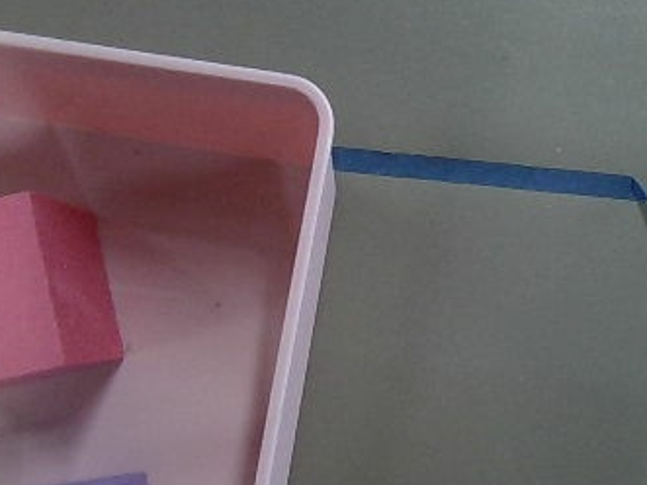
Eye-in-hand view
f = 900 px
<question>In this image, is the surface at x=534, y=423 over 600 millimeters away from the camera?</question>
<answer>No.</answer>
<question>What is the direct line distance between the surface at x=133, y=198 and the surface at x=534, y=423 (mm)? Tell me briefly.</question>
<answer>Looks like 188 millimeters.</answer>
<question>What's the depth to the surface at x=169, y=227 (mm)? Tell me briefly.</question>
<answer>Somewhere near 382 millimeters.</answer>
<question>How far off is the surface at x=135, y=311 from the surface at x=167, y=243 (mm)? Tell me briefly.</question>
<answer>Best guess: 31 millimeters.</answer>
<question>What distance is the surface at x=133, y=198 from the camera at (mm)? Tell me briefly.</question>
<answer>Estimated at 385 millimeters.</answer>
